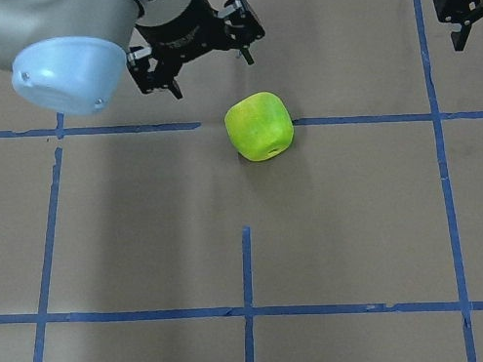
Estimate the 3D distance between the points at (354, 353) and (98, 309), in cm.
29.9
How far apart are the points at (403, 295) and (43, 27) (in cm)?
51.5
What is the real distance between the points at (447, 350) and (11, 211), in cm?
54.5
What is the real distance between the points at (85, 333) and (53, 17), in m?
0.43
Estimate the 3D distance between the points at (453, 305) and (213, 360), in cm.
28.0
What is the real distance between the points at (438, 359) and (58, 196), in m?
0.49
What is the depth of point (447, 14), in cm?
59.3
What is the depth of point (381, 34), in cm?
92.7
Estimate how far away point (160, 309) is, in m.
0.79
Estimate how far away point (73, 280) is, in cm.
80.8
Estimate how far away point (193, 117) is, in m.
0.90
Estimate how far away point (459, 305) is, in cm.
77.6
